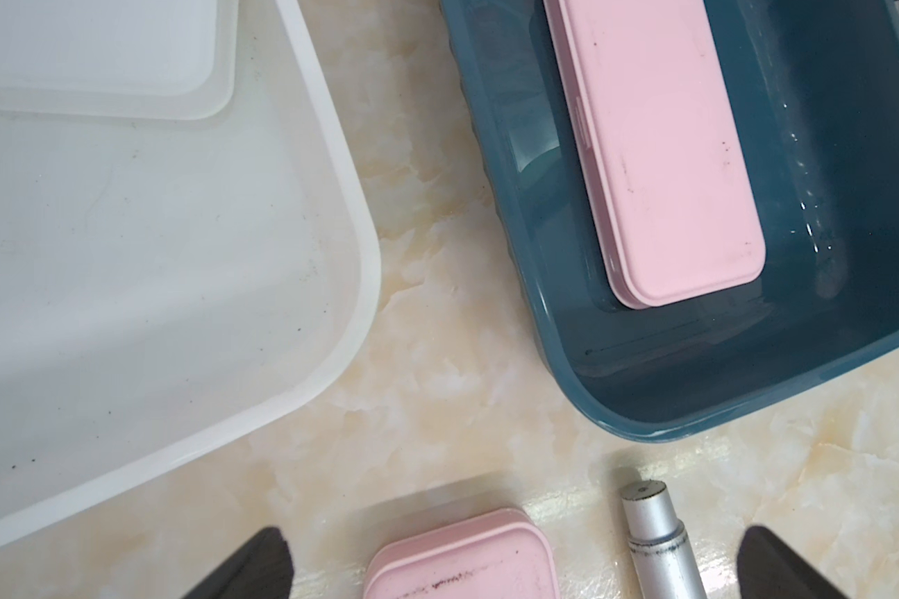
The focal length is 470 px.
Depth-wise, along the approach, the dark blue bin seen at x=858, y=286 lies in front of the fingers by 19.6 centimetres.
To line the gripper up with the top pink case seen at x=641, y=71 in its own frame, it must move 7.3 centimetres up.
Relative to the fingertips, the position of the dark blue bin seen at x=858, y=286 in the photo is higher.
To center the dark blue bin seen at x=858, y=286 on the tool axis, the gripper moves 21.1 centimetres right and 3.9 centimetres down.
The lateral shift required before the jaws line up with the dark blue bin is 21.1 centimetres right.
